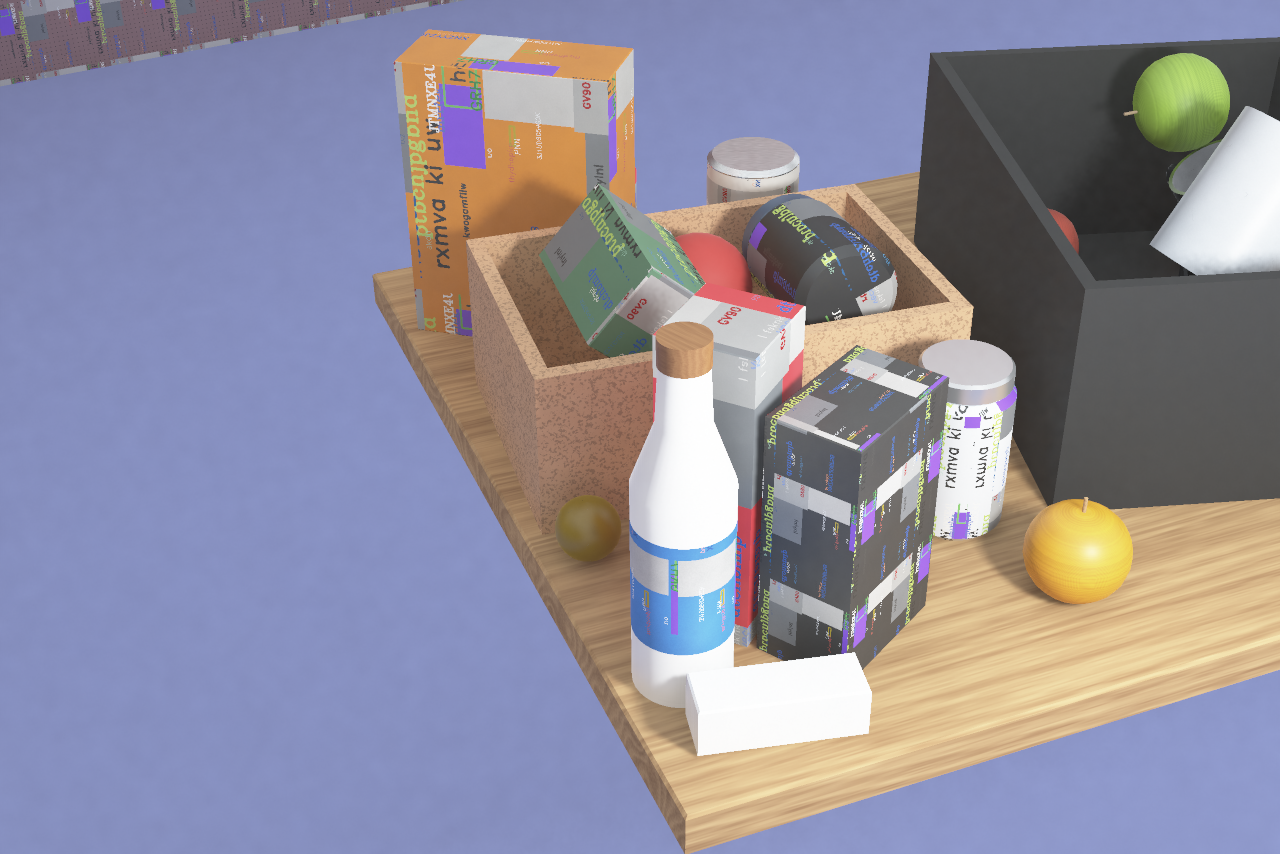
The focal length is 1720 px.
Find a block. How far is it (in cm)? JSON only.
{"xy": [777, 703], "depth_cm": 94.7}
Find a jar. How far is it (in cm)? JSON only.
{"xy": [973, 435], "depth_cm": 107.1}
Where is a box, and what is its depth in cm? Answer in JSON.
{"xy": [503, 148], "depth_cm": 125.2}
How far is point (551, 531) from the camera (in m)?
1.133
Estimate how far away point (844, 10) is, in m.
4.468
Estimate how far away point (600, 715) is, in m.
2.247
